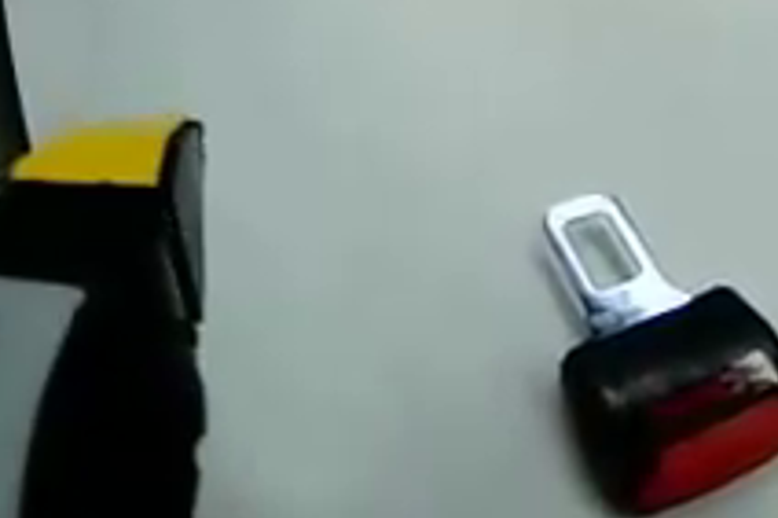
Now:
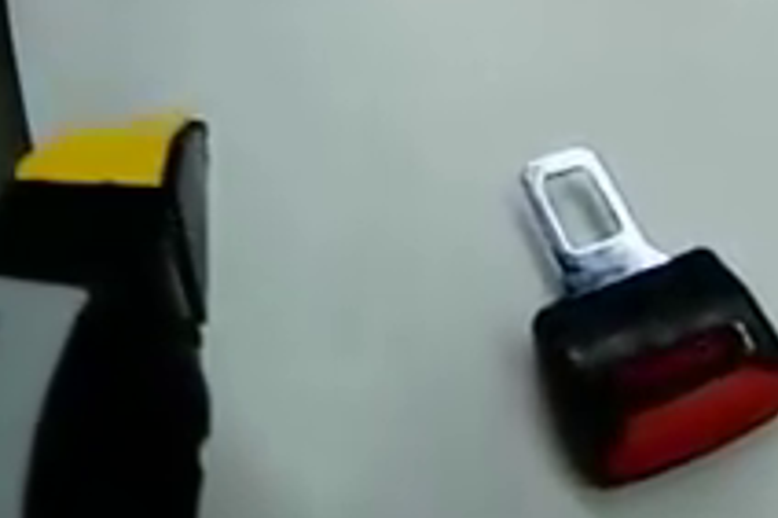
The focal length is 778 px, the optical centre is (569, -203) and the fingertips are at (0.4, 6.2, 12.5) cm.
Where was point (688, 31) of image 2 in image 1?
[696, 73]
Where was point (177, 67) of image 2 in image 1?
[179, 95]
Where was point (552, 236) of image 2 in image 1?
[575, 279]
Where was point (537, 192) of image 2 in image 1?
[558, 237]
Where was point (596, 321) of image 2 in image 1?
[626, 361]
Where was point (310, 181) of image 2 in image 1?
[324, 223]
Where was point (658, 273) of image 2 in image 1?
[682, 312]
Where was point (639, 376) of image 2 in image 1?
[668, 412]
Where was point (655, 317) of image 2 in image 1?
[682, 356]
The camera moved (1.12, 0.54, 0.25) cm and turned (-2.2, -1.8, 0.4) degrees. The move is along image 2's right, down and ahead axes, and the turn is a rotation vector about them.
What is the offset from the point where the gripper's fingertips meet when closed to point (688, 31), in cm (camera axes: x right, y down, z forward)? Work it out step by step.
Match in image 1: (696, 73)
Lens distortion: too large to triangulate
Estimated depth ≈ 23.8 cm
Right of the camera ≈ 3.8 cm
Down from the camera ≈ 7.4 cm
Offset = (right, down, depth) - fingertips = (3.8, 7.4, 23.8) - (0.4, 6.2, 12.5) = (3.4, 1.2, 11.3) cm
Is that point where the fingertips would close? no
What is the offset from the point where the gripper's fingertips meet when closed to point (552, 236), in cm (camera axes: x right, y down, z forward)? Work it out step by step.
Match in image 1: (575, 279)
Lens distortion: too large to triangulate
Estimated depth ≈ 17.7 cm
Right of the camera ≈ -0.5 cm
Down from the camera ≈ 11.3 cm
Offset = (right, down, depth) - fingertips = (-0.5, 11.3, 17.7) - (0.4, 6.2, 12.5) = (-0.9, 5.1, 5.2) cm
Is that point where the fingertips would close? no
